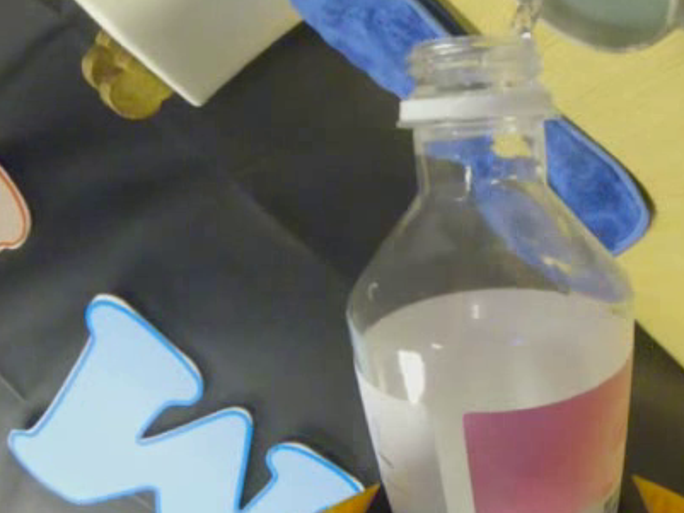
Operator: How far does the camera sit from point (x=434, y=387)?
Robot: 9.2 centimeters
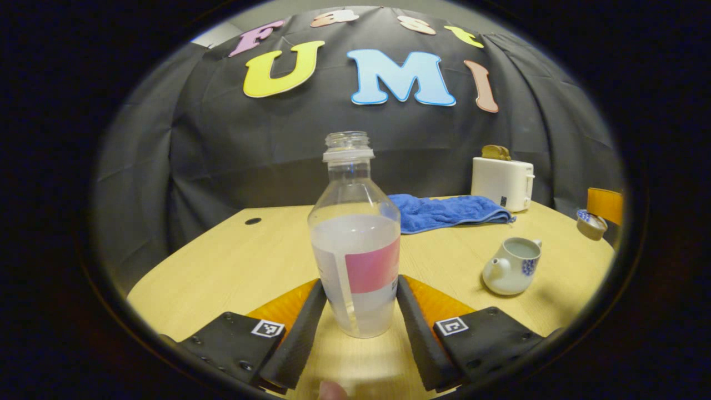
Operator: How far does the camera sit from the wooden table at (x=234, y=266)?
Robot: 28.8 centimeters
